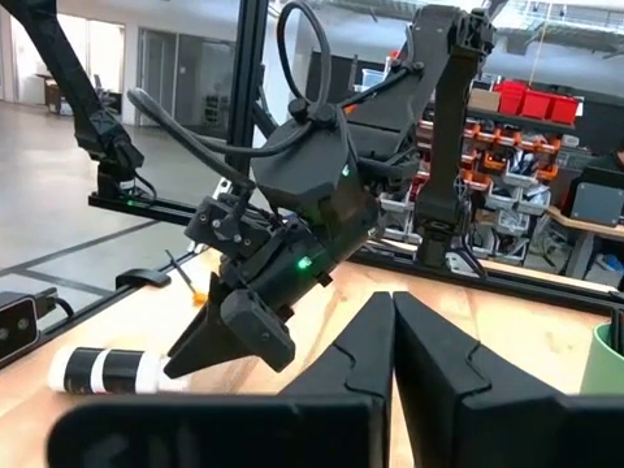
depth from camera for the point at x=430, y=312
0.09 m

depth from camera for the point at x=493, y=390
0.06 m

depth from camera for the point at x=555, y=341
0.53 m

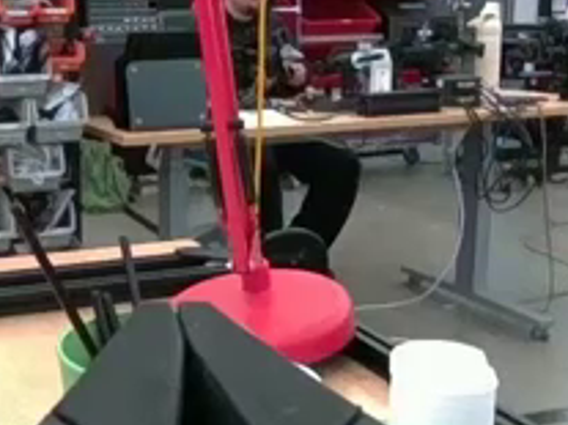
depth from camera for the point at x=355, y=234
3.99 m

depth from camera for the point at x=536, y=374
2.69 m

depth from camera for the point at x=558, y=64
2.99 m

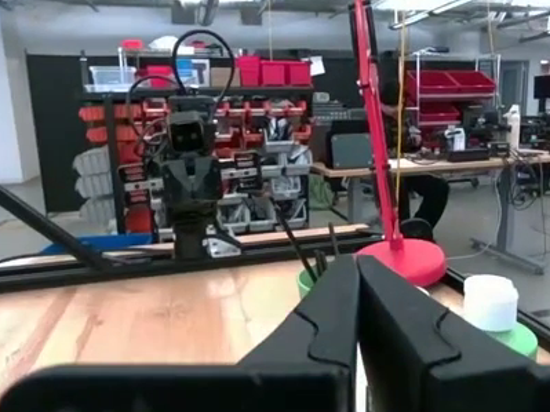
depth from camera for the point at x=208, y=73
2.12 m

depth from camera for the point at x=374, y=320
0.08 m

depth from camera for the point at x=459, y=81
4.27 m

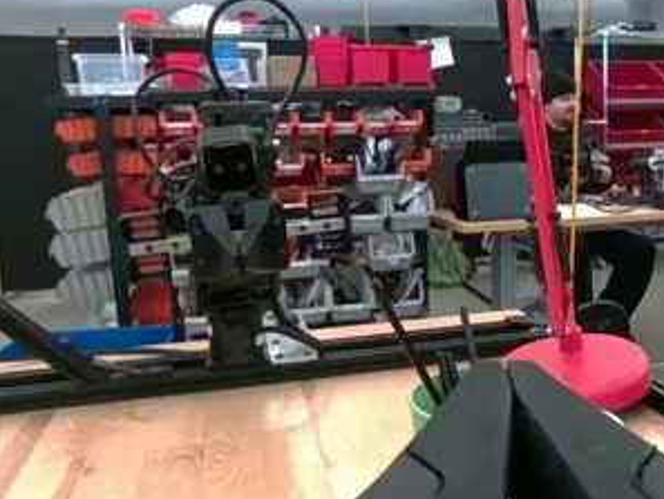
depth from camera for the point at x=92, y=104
2.44 m

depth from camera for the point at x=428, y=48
2.19 m

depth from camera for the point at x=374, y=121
2.22 m

